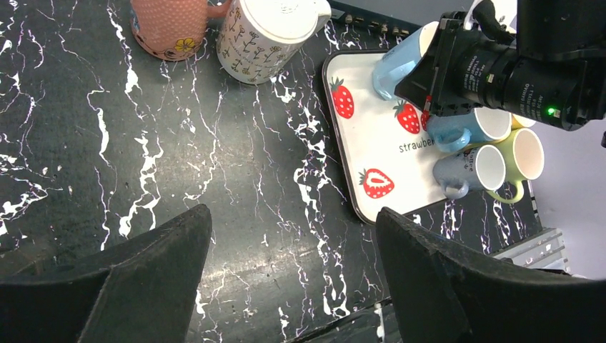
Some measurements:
The Euclidean distance from the gripper fingertips to the strawberry tray seen at (390, 153) is 15 inches.
The side offset from the fingertips to the floral mug seen at (167, 21) works out to 5 inches left.
Measured at the fingertips, my distance to the blue mug seen at (482, 126) is 16 inches.
